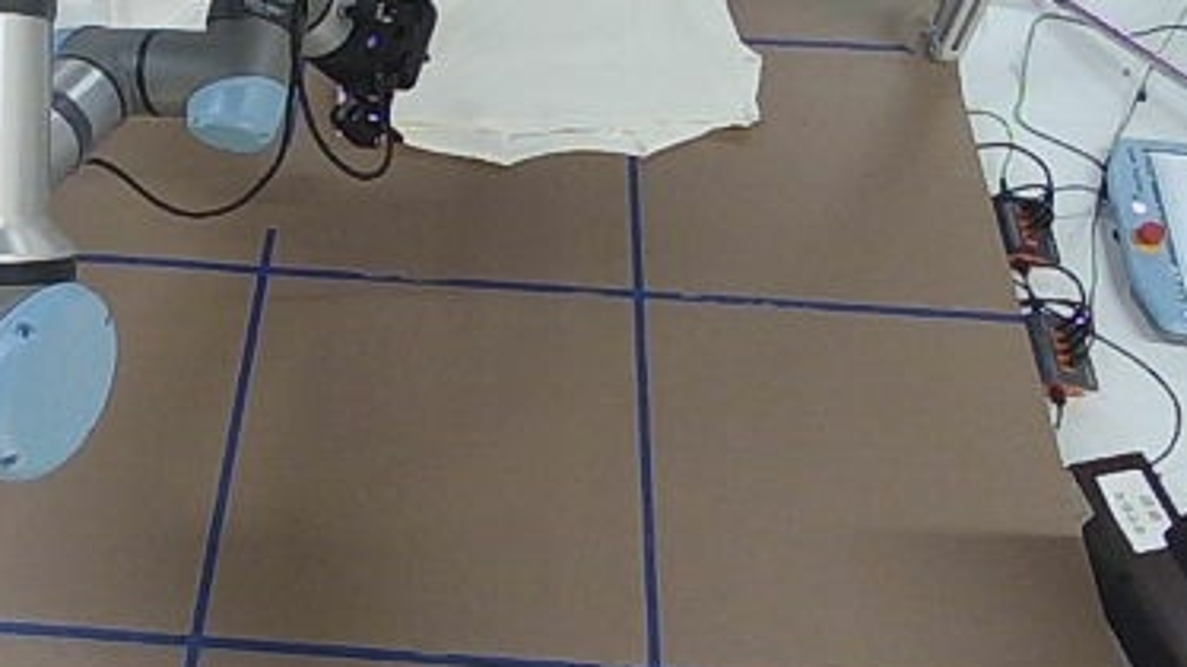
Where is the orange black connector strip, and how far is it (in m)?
(1061, 331), 1.276 m
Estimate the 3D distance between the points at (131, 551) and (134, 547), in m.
0.004
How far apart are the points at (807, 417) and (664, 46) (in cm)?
52.6
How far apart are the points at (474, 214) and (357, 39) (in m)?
0.29
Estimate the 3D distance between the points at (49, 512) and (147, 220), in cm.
34.6
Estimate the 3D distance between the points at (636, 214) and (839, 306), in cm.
23.5
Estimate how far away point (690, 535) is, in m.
1.08
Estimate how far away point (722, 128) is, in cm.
136.0
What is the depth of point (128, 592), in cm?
104.1
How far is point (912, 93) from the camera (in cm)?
140.2
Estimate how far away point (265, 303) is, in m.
1.23
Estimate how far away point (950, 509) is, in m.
1.09
